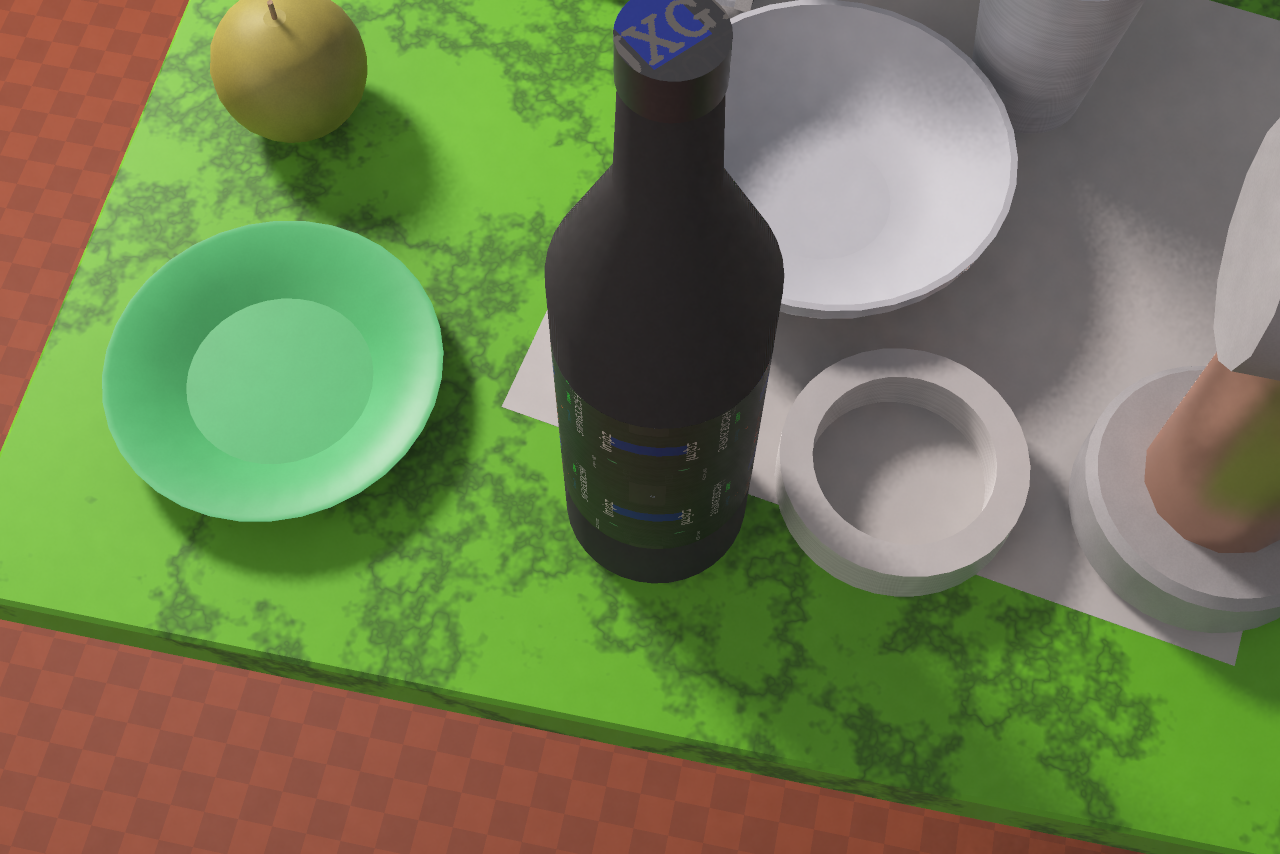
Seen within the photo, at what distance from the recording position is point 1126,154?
2.424 ft

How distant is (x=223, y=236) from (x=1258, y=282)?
43.6cm

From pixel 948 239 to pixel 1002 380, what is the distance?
0.068 metres

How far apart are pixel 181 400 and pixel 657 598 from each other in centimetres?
22.4

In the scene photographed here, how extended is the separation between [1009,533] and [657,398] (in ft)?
0.703

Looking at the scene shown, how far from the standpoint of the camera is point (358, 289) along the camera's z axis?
2.275ft

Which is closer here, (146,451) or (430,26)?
(146,451)

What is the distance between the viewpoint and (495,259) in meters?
0.713

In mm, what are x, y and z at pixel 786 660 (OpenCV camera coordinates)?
(59, 95, 632)

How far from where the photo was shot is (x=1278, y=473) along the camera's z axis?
0.549 meters

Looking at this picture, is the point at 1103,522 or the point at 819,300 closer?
the point at 1103,522

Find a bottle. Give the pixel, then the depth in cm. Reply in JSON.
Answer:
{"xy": [663, 311], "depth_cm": 46.1}

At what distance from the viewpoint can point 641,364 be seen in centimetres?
47.5

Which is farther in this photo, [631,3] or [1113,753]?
[1113,753]

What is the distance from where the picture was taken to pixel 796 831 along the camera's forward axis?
4.793 feet

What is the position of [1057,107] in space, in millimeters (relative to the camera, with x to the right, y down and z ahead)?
(193, -148, 723)

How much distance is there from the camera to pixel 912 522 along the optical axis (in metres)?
0.658

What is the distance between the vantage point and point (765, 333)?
487mm
